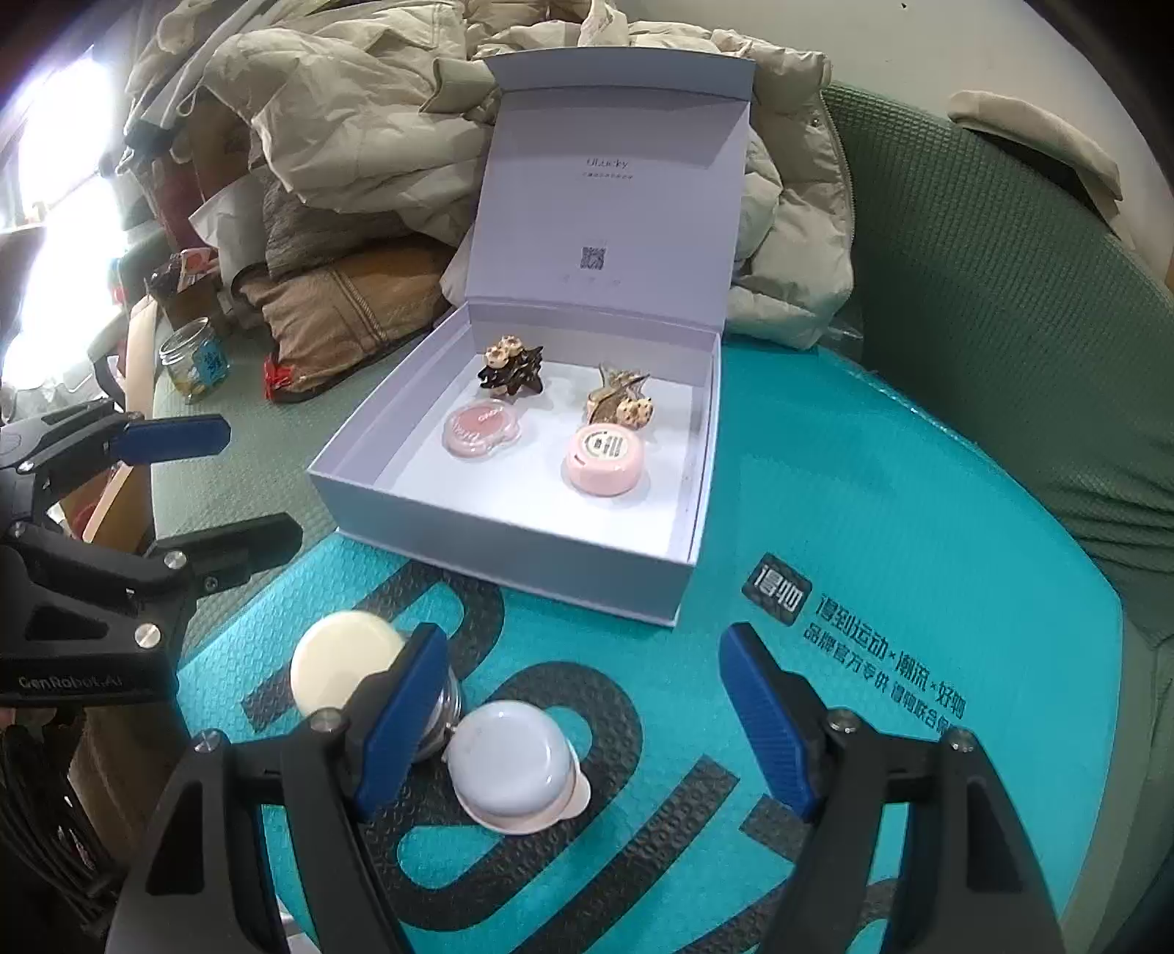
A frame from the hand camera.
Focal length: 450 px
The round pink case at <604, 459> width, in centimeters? About 4.9 centimeters
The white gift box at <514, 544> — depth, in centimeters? About 21.5 centimeters
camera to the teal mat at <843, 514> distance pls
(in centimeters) About 28.4 centimeters
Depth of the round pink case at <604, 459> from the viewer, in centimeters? About 27.5 centimeters
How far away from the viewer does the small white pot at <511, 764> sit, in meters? About 0.130 meters
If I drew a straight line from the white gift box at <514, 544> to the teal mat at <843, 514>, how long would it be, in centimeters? About 23.0 centimeters
